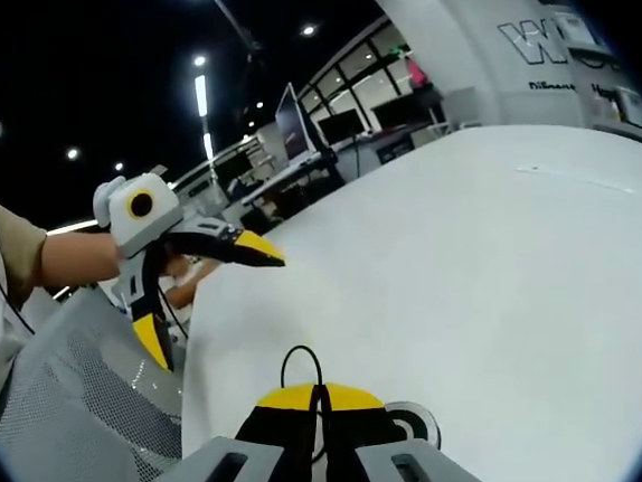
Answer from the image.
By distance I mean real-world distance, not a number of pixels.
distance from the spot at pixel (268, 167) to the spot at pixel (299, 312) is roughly four thousand thirty millimetres
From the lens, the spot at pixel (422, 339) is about one hundred forty millimetres away.
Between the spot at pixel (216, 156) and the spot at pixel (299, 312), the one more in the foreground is the spot at pixel (299, 312).
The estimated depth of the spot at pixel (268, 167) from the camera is three thousand nine hundred twenty-one millimetres.
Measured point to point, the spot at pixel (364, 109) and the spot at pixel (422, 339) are three thousand eight hundred eighty-eight millimetres apart.
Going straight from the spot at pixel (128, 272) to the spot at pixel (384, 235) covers two hundred ninety millimetres.
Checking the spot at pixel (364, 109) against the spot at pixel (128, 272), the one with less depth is the spot at pixel (128, 272).
